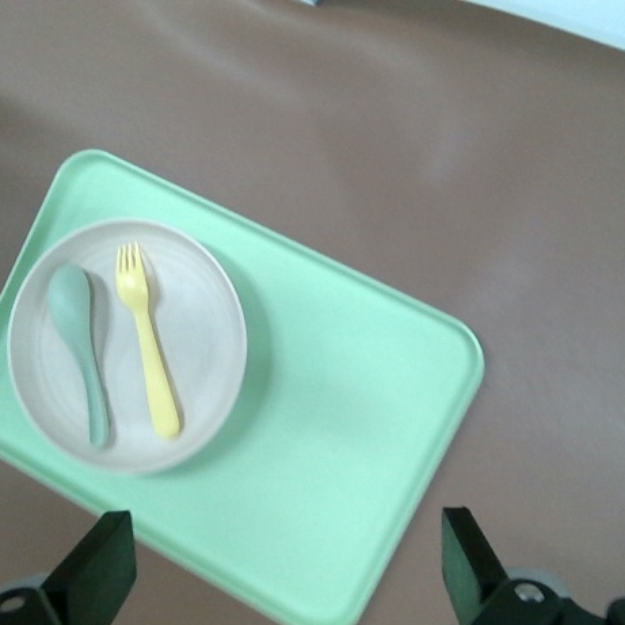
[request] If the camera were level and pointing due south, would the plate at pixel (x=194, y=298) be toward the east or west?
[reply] east
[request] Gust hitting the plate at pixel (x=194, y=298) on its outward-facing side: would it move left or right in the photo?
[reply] right
